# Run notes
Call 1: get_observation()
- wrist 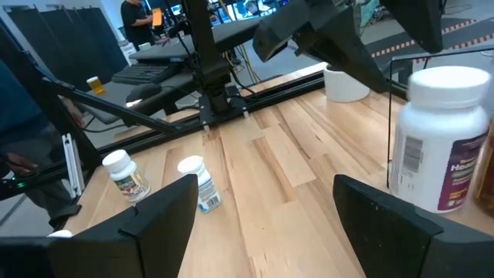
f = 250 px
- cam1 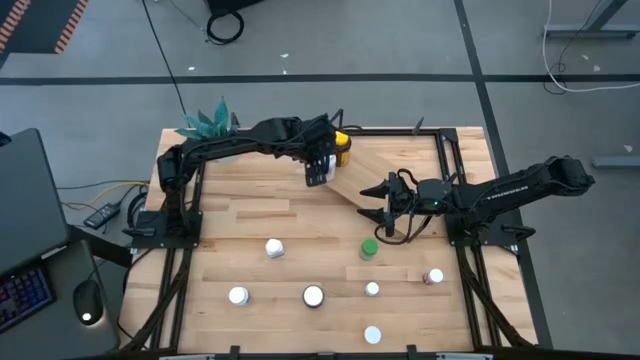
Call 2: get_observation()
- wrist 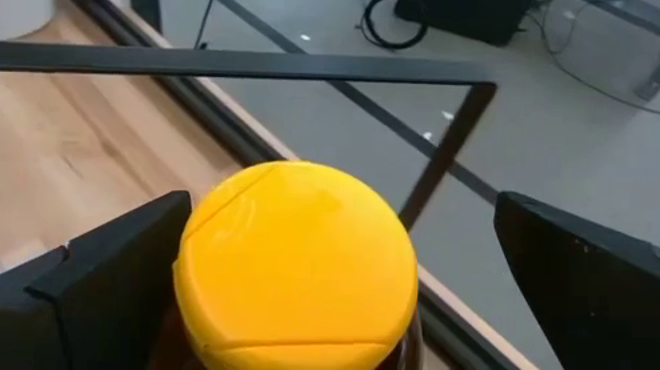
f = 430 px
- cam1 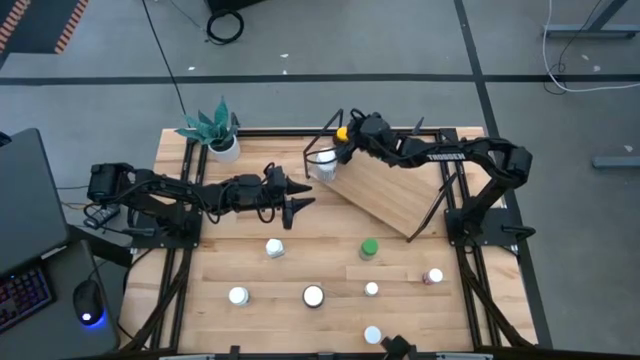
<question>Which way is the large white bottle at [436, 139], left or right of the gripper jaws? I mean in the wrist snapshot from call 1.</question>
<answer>right</answer>
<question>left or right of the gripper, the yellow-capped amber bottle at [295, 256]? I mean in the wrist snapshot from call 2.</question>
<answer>left</answer>
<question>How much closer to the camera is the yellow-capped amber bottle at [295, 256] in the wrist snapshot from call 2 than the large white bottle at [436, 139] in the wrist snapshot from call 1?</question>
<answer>11.8 centimetres</answer>
